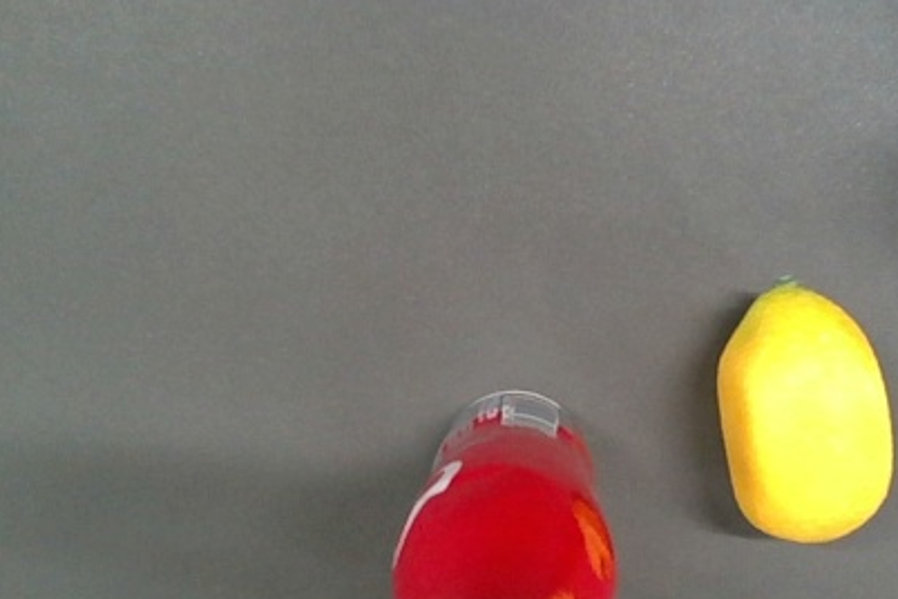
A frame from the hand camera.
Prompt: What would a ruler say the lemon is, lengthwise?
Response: I'd guess 8.6 cm.

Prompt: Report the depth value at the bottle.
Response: Approximately 16.9 cm.

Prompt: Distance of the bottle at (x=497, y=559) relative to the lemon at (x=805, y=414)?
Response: It's about 13.1 cm.

